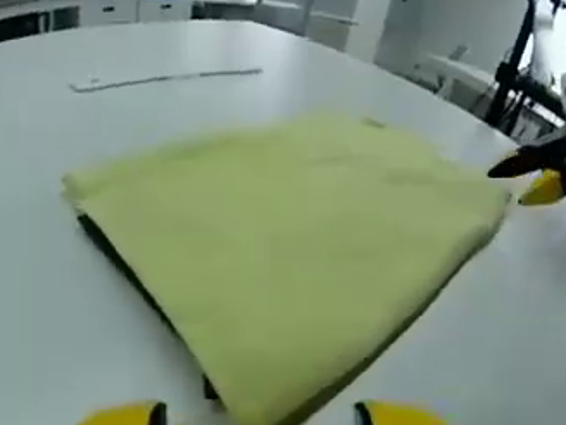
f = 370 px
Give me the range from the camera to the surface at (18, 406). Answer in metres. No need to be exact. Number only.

0.10

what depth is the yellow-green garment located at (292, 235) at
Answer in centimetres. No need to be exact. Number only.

22

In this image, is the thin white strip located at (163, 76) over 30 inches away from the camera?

nope

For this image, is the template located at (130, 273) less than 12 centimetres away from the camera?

nope

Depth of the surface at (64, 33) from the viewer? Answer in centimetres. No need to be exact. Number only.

72

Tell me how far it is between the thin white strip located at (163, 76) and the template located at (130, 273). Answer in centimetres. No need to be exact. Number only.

37

